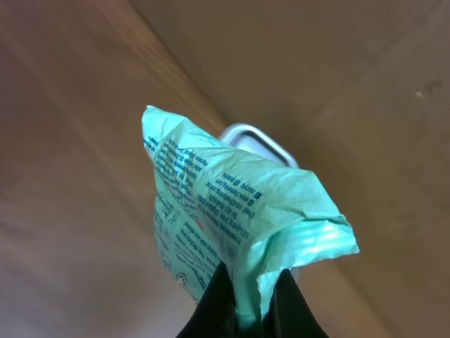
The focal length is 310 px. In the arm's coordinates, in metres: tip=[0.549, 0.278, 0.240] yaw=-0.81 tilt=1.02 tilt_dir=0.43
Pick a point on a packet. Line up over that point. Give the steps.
Packet: at (232, 221)
Going straight down, the gripper lands at: (262, 279)
Gap right in the picture ~ -0.015 m
Gap up in the picture ~ 0.013 m
Picture right, in the arm's axes = (cos(yaw), sin(yaw)) = (cos(-0.81), sin(-0.81)) = (0.689, -0.724)
Picture up, in the arm's axes = (-sin(yaw), cos(yaw)) = (0.724, 0.689)
Move = gap right * picture right + gap up * picture up = -0.015 * (0.689, -0.724) + 0.013 * (0.724, 0.689) = (-0.001, 0.020) m
New position = tip + move = (0.549, 0.278) + (-0.001, 0.020) = (0.548, 0.298) m
Length of the move = sqrt((-0.001)**2 + 0.020**2) = 0.02002 m
Lined up to begin with (within 0.02 m)? 0.02002 >= 0.02, so no
